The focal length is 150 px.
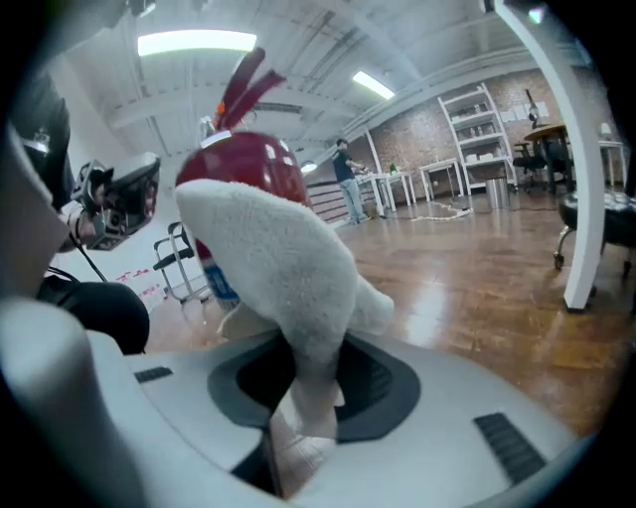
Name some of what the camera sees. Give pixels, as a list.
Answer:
- cloth (278, 258)

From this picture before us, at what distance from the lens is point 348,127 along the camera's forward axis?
355.7 centimetres

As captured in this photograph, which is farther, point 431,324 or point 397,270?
point 397,270

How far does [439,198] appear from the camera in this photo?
2717 millimetres

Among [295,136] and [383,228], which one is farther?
[295,136]

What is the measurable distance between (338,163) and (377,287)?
269.1 centimetres

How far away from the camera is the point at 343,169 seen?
8.301ft

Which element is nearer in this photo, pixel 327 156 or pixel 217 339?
pixel 217 339

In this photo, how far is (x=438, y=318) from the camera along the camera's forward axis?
0.321 metres

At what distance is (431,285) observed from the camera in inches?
17.94

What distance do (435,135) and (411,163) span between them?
91.4 centimetres

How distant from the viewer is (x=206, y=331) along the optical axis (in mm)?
612

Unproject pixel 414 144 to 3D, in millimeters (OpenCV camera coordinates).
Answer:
(2412, -2718, 2854)

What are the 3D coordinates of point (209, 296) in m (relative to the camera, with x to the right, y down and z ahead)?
(-0.949, 0.373, 1.128)

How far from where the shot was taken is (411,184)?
3.165 m

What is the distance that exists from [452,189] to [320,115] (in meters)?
3.737

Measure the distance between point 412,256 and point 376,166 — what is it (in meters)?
4.293

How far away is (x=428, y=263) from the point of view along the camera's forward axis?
0.593 m
